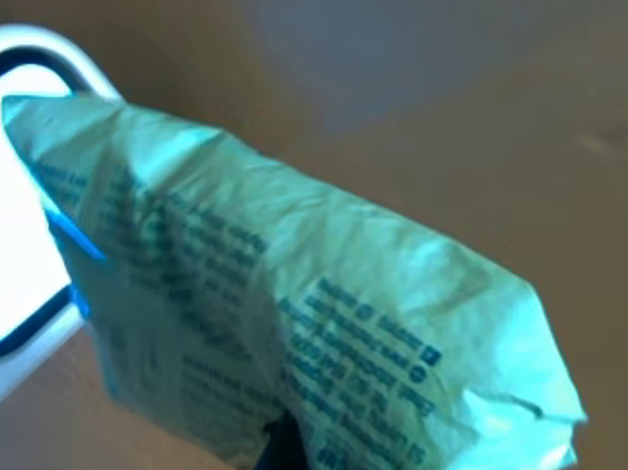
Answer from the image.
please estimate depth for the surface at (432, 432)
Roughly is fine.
roughly 7 centimeters
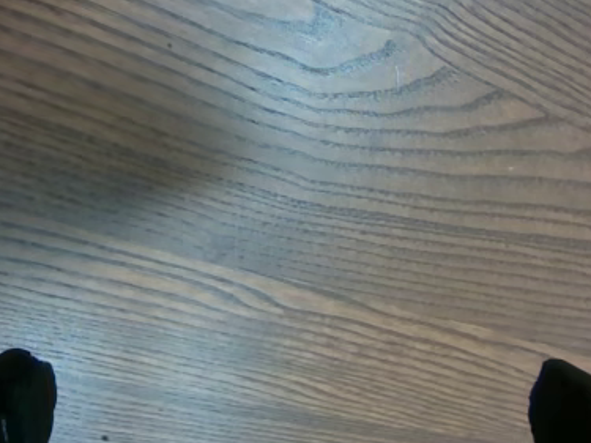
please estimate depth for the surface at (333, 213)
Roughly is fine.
roughly 24 centimeters
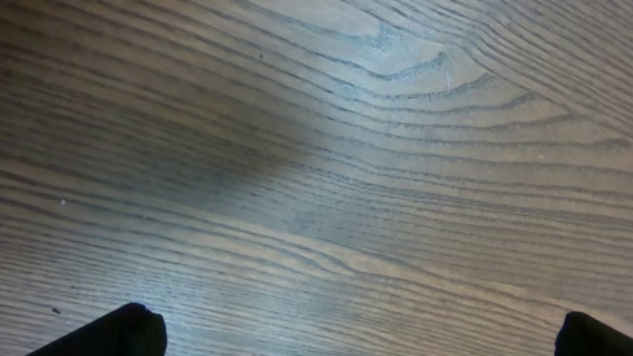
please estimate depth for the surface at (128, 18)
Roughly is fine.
roughly 19 centimeters
